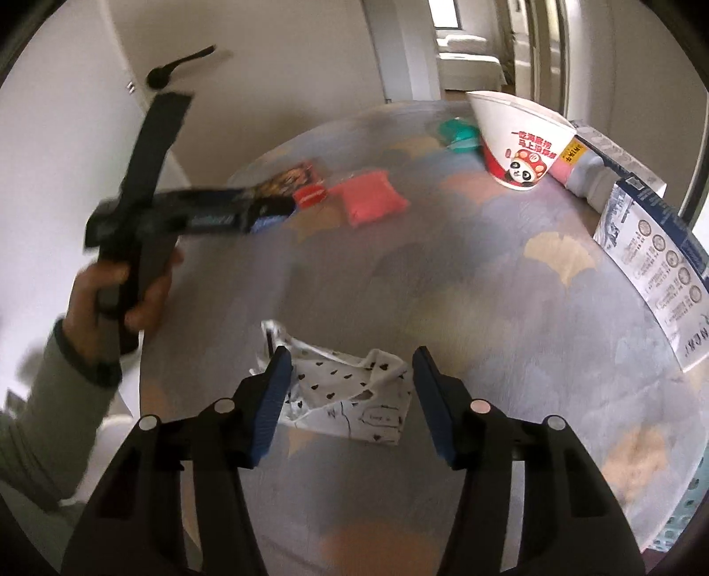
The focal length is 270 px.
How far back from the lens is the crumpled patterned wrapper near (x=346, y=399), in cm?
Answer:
about 12.0 centimetres
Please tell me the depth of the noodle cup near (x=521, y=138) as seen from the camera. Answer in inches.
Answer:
about 6.4 inches
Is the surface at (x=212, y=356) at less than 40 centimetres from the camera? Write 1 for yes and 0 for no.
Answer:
1
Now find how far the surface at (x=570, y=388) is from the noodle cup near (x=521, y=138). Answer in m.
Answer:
about 0.184 metres
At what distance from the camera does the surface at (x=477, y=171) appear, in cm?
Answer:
about 22.1 centimetres
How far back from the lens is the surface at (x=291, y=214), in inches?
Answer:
about 9.5 inches
